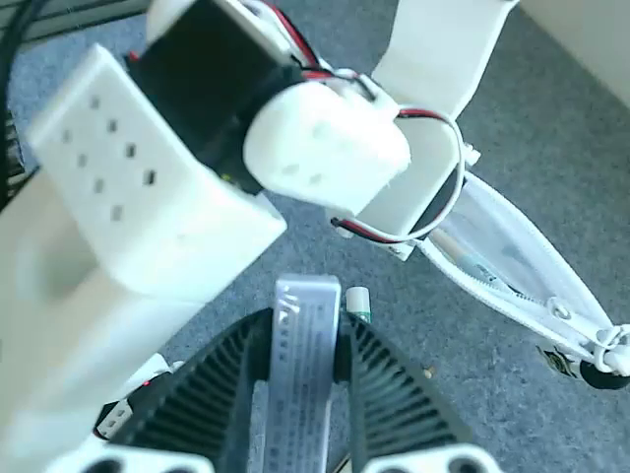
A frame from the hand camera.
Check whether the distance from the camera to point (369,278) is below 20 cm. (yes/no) No.
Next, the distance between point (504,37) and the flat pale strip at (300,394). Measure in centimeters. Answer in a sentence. They're about 54.5 cm apart.
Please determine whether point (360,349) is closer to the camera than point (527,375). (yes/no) Yes.
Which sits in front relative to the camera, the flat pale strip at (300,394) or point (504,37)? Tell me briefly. The flat pale strip at (300,394).
